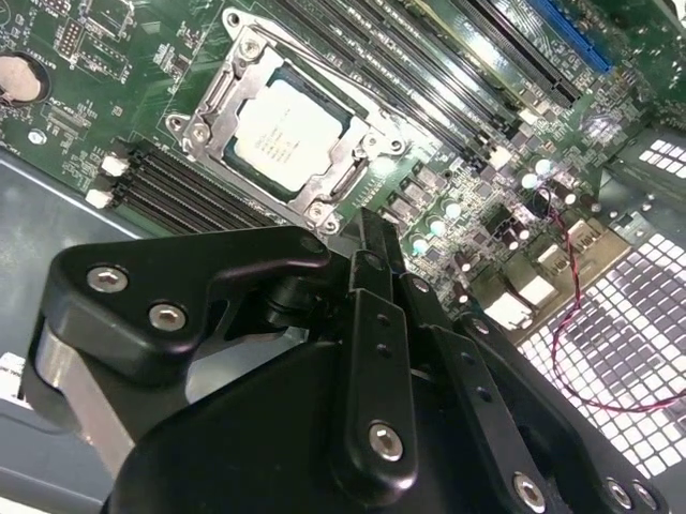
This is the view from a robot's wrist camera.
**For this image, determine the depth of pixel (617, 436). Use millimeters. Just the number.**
169

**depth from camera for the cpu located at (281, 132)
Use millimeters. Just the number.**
206

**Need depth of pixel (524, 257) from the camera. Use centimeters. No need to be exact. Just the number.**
24

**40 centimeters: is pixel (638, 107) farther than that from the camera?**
No

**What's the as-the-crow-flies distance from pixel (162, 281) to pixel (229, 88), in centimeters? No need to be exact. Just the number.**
15

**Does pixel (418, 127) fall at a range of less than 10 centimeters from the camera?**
No

